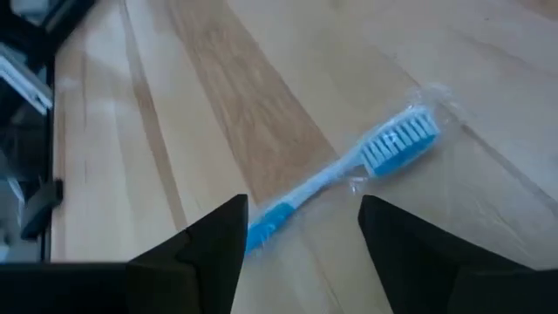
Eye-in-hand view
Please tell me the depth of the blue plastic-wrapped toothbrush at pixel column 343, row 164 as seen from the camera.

About 119 mm.

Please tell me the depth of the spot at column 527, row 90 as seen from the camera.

About 94 mm.

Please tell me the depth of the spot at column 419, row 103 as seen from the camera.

About 111 mm.

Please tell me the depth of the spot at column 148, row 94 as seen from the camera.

About 213 mm.

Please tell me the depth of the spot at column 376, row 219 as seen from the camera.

About 92 mm.

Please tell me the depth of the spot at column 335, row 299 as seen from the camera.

About 105 mm.

